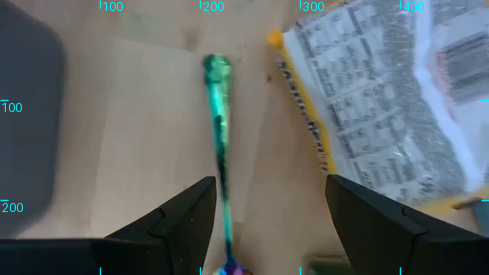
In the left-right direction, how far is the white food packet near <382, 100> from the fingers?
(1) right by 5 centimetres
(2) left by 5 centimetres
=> 1
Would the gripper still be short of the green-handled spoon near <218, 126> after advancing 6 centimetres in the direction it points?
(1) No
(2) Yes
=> 1
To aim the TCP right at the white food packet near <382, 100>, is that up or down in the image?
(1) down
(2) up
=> 2
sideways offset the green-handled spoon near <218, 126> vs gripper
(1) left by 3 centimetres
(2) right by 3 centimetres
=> 1
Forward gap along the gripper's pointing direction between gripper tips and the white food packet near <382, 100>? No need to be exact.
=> 1 centimetre
